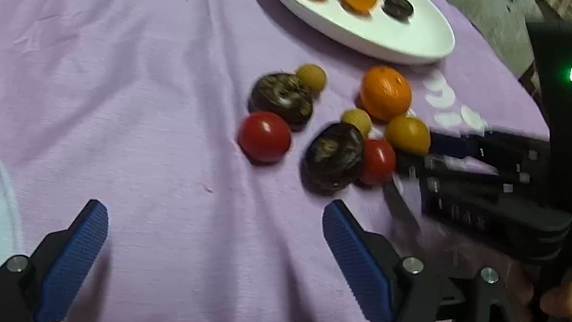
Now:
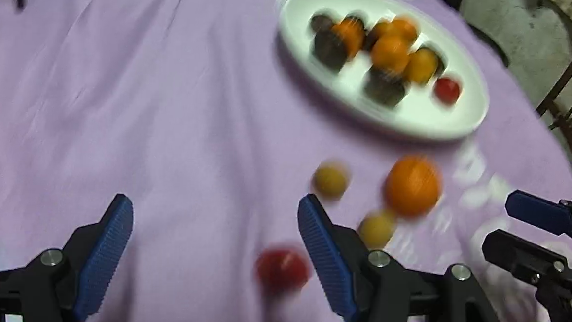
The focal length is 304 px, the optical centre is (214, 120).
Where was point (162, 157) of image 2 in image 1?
[152, 58]
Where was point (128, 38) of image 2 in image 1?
out of view
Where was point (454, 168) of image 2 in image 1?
[425, 91]
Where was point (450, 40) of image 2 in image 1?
out of view
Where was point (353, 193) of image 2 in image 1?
[331, 95]
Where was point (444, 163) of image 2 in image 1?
[415, 84]
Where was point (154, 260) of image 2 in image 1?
[142, 140]
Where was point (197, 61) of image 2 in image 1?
out of view
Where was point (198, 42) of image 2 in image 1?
out of view
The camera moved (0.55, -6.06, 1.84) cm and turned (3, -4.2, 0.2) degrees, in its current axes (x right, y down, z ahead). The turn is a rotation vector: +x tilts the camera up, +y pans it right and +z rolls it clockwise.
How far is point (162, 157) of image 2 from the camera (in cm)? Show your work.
Same point in image 1: (152, 58)
Lens distortion: small
Without the rotation = (152, 58) rotated by (-3, 4.2, -0.2) degrees = (175, 75)
Parallax in y = 75 - 157 = -82 px
Pixels from centre = 75 - 120 = -45 px
Depth = (focal length * move down - pixels from centre * move ahead) / parallax = (304 * (-6.06) - (-45) * 1.84) / (-82) = (-1842.24 - (-82.8)) / (-82) = -1759.44 / (-82) = 21.5 cm
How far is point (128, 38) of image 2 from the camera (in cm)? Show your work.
Same point in image 1: out of view, so can't triangulate
Estimated depth ~ 30.4 cm
